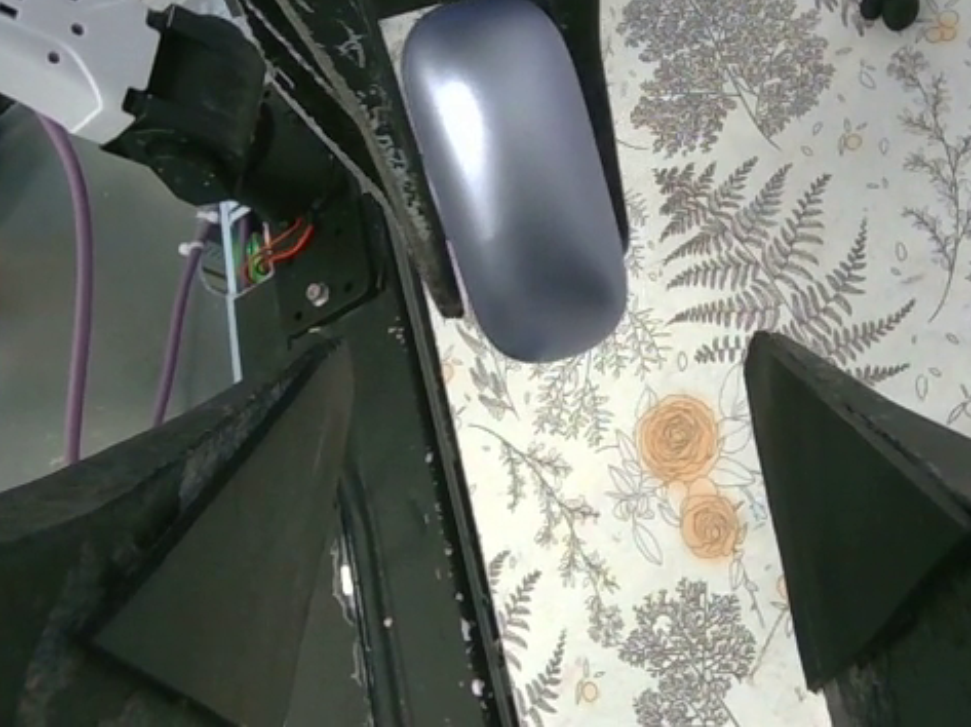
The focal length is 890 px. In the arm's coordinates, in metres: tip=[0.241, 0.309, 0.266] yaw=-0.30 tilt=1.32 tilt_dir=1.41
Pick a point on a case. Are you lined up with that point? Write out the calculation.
Case: pixel (512, 173)
Where the gripper would land if lowered vertically: (547, 353)
Error right in the image ≈ 0.008 m (measured parallel to the ground, though from here the point appears left of the landing spot)
Error up in the image ≈ 0.019 m
Image right, in the arm's axes = (cos(yaw), sin(yaw)) = (cos(-0.30), sin(-0.30)) = (0.955, -0.296)
Image up, in the arm's axes = (-sin(yaw), cos(yaw)) = (0.296, 0.955)
Move = error right * image right + error up * image up = 0.008 * (0.955, -0.296) + 0.019 * (0.296, 0.955) = (0.013, 0.016) m
Goal = tip + move = (0.241, 0.309) + (0.013, 0.016) = (0.254, 0.325) m
Length of the move = sqrt(0.013^2 + 0.016^2) = 0.021 m
Lined up (within 0.02 m)? 0.021 >= 0.02, so no
